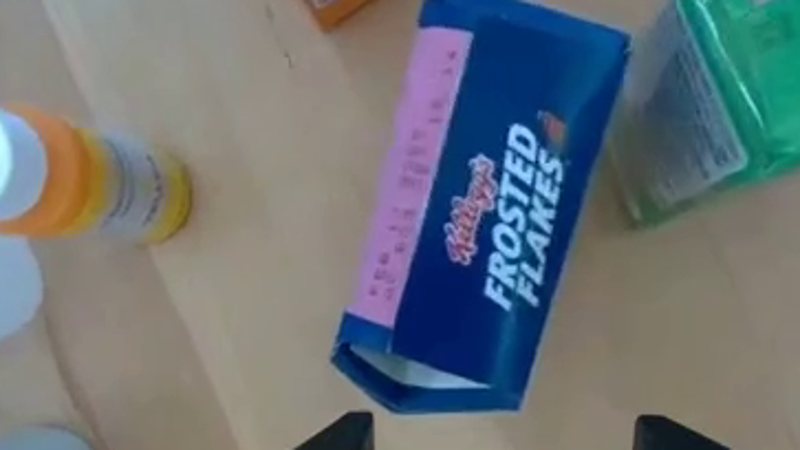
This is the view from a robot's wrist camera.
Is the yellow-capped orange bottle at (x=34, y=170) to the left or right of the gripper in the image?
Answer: Left.
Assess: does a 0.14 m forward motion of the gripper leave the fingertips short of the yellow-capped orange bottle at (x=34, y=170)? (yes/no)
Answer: No.
